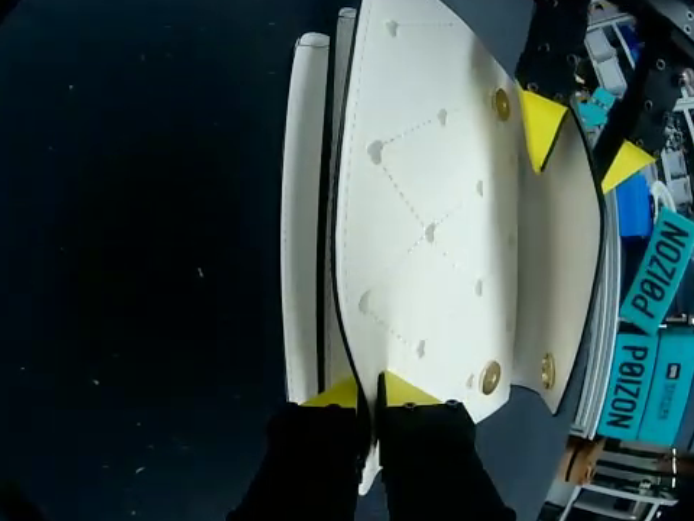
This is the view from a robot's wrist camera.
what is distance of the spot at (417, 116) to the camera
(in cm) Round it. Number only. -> 11
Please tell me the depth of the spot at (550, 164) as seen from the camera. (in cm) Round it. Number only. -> 12
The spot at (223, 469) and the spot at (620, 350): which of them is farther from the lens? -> spot at (620, 350)
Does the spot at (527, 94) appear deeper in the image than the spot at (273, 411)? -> No.
